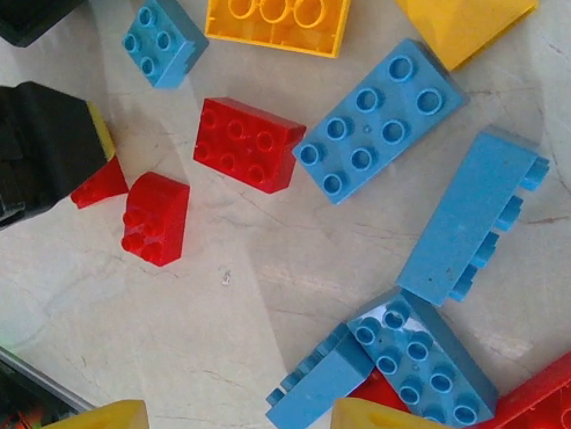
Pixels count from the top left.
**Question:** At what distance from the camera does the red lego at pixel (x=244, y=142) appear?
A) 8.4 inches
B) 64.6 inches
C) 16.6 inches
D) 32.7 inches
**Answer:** A

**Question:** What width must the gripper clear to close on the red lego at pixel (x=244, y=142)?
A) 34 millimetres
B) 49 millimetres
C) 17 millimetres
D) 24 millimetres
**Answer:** A

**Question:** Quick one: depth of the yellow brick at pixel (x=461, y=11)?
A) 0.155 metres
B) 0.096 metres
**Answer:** A

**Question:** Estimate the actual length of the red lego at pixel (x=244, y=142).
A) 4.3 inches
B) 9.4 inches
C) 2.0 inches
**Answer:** C

